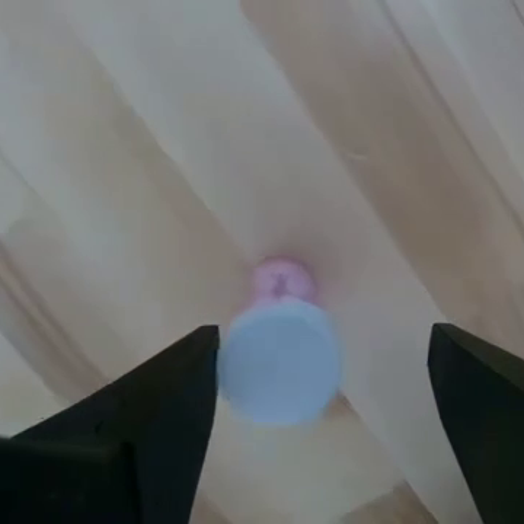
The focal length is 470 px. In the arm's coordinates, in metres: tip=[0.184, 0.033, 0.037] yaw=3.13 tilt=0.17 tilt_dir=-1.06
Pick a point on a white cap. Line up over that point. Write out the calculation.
White cap: pixel (277, 357)
Spot straight below the gripper: (327, 345)
Error right in the image ≈ -0.011 m
Error up in the image ≈ 0.003 m
Image right, in the arm's axes = (cos(yaw), sin(yaw)) = (cos(3.13), sin(3.13)) = (-1.000, 0.012)
Image up, in the arm's axes = (-sin(yaw), cos(yaw)) = (-0.012, -1.000)
Move = error right * image right + error up * image up = -0.011 * (-1.000, 0.012) + 0.003 * (-0.012, -1.000) = (0.011, -0.003) m
New position = tip + move = (0.184, 0.033) + (0.011, -0.003) = (0.195, 0.030) m
Length of the move = sqrt(0.011^2 + (-0.003)^2) = 0.011 m
Lined up before the move (within 0.02 m)? 0.011 < 0.02, so yes
